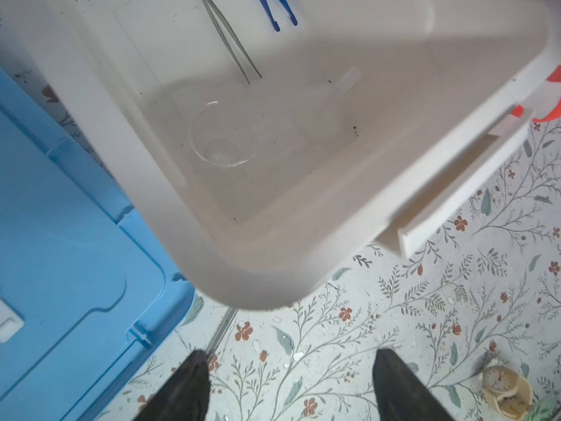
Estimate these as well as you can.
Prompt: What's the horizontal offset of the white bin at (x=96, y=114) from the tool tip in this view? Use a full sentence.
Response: Relative to the jaws, the side-to-side position of the white bin at (x=96, y=114) is 6.3 cm to the left.

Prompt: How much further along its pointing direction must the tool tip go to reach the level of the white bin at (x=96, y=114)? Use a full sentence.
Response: The remaining forward travel before the fingers are even with the white bin at (x=96, y=114) is 3.2 cm.

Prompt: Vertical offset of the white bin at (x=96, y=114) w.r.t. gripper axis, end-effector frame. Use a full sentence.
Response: In the wrist camera image, the vertical offset of the white bin at (x=96, y=114) from the gripper's pointing line is 7.3 cm up.

